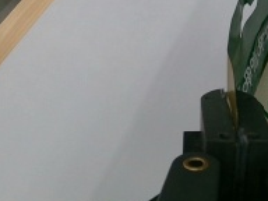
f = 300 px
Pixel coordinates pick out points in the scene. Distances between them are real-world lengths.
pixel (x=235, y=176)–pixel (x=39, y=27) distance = 38 centimeters.
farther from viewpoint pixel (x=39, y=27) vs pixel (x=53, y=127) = Pixel (x=39, y=27).
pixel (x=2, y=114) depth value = 35 centimeters.
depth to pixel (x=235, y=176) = 8 centimeters.
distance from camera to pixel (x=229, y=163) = 8 centimeters.
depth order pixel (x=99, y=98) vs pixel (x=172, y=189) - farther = Pixel (x=99, y=98).
